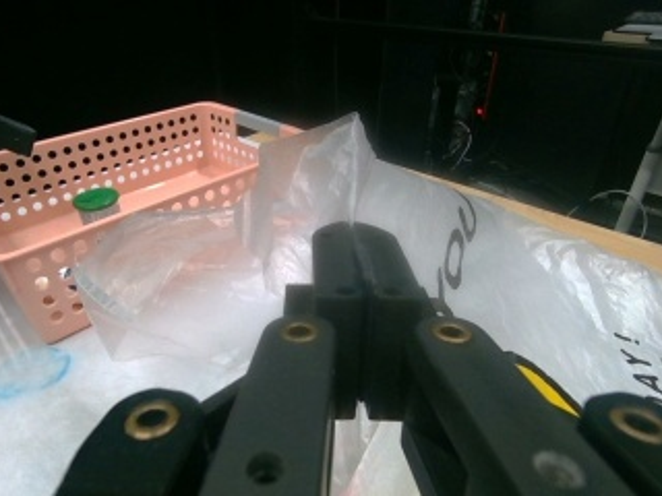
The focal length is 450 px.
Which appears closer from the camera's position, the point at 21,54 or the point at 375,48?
the point at 21,54

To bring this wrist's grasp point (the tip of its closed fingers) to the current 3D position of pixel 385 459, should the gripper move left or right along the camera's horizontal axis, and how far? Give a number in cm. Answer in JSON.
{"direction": "right", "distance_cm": 2.4}

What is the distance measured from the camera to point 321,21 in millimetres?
1317

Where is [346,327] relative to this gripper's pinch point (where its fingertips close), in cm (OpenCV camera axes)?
(-0.2, 0.8, -3.0)

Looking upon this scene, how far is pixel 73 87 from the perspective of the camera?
3.451 ft

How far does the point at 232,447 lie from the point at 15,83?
46.95 inches

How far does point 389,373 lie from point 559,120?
1.83 m

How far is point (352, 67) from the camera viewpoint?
1.49m

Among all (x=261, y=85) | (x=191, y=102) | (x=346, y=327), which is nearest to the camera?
(x=346, y=327)

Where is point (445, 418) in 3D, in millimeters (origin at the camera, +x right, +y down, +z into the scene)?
(16, 24, 63)

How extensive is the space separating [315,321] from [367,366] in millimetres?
15

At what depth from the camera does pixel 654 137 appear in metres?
1.38

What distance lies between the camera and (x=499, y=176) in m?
1.90

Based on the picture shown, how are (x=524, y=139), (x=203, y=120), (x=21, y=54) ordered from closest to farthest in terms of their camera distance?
(x=203, y=120) < (x=21, y=54) < (x=524, y=139)

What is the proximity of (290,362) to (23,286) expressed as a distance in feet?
0.95

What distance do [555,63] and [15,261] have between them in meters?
1.80

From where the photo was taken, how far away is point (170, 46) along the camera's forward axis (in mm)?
1217

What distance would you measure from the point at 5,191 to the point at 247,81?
3.763ft

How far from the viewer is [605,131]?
1520 mm

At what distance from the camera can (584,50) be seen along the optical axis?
3.021 ft

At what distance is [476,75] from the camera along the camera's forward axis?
6.122 ft

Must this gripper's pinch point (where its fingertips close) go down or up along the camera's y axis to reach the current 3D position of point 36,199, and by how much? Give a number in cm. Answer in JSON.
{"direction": "up", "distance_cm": 5.6}

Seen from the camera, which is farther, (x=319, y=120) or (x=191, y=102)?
(x=319, y=120)

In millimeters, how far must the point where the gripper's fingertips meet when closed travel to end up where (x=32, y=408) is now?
261

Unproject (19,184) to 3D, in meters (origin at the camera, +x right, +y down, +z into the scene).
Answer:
(-0.306, -0.062, 0.427)

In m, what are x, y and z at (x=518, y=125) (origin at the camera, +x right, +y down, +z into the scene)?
(0.742, -0.489, 1.809)

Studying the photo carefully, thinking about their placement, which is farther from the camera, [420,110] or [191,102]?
[420,110]
